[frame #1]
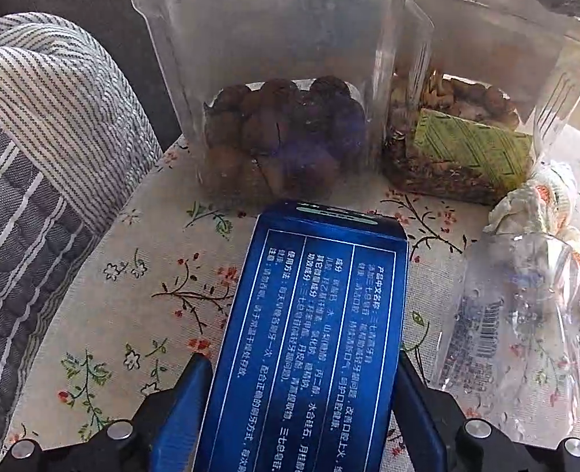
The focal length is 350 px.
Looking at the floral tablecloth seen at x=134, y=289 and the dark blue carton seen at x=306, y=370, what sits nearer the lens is the dark blue carton.
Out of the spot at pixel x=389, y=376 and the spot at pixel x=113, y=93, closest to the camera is the spot at pixel x=389, y=376.
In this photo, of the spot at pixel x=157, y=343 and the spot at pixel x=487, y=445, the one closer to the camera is the spot at pixel x=487, y=445.
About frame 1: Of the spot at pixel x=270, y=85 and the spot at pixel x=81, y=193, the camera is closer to the spot at pixel x=270, y=85.
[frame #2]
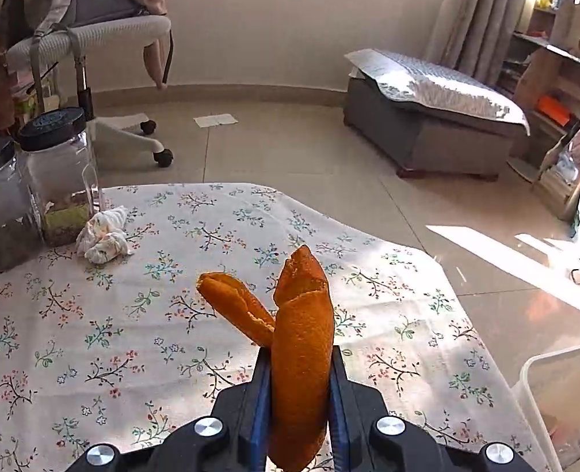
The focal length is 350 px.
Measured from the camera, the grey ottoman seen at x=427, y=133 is 1.115m away.
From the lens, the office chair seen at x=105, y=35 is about 0.710m away.
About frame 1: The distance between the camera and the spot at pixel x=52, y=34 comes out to 0.120m.
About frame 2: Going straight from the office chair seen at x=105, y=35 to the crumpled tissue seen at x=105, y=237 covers 0.654m.
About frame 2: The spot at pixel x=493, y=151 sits 1.234m from the camera.
